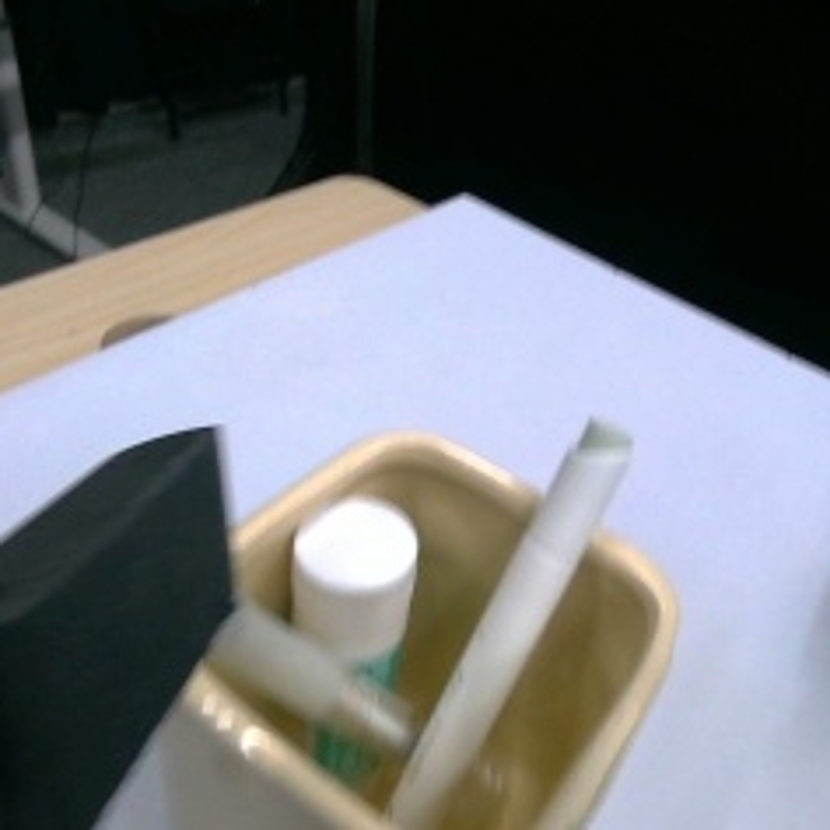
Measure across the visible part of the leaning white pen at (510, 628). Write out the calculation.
Physical span ≈ 1.3 cm
Edge pixels: (481, 613), (537, 642)
Span in pixels = √((537 − 481)² + (642 − 613)²) = 63 px
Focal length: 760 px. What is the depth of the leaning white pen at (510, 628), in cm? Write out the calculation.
Distance = focal length × physical span ÷ span in pixels = 760 × 1.3 ÷ 63 = 15.7 cm
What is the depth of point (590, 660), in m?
0.176
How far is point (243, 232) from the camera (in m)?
0.478
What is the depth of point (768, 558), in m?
0.329
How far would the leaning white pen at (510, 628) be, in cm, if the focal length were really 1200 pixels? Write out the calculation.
Distance = focal length × physical span ÷ span in pixels = 1200 × 1.3 ÷ 63 = 24.8 cm
